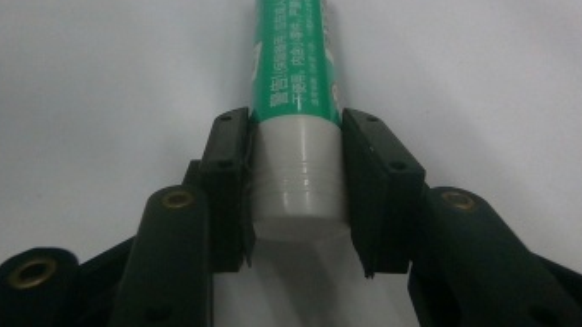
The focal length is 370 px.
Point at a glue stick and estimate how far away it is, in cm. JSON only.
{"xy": [296, 187], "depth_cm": 7.4}
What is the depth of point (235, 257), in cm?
7.3
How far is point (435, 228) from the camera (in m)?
0.06
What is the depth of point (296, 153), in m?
0.08
